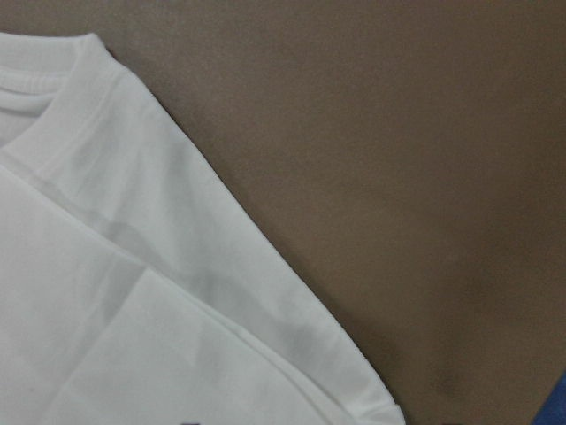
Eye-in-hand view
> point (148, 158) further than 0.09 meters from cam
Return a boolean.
True
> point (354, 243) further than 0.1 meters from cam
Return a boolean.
True
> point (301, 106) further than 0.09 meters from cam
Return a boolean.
True
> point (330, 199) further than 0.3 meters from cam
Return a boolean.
False
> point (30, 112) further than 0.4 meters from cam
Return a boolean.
False
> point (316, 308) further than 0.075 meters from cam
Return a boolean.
True
